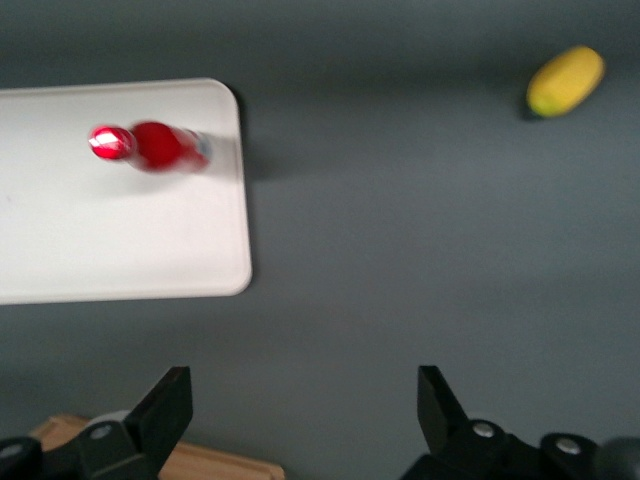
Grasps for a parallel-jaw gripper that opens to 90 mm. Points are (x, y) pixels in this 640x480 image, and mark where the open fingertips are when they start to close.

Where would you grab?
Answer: [[117, 99], [155, 182]]

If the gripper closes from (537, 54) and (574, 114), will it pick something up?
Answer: Yes

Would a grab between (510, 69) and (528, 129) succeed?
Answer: No

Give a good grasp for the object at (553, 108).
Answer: [[537, 60], [575, 106]]

